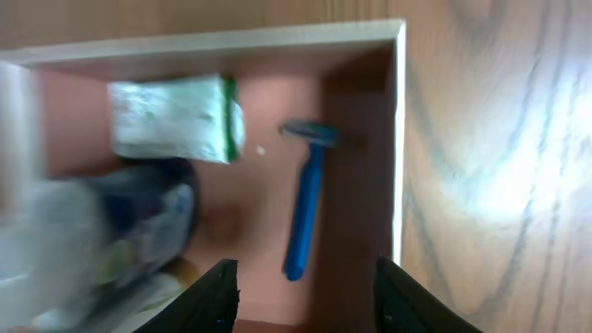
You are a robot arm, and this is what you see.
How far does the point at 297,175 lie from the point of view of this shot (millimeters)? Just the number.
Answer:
219
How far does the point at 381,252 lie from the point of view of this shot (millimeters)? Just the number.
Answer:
211
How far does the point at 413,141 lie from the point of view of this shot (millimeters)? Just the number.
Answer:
200
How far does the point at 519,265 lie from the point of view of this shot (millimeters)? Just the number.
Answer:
195
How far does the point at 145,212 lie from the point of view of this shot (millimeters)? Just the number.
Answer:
173
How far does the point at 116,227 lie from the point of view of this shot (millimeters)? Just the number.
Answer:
154
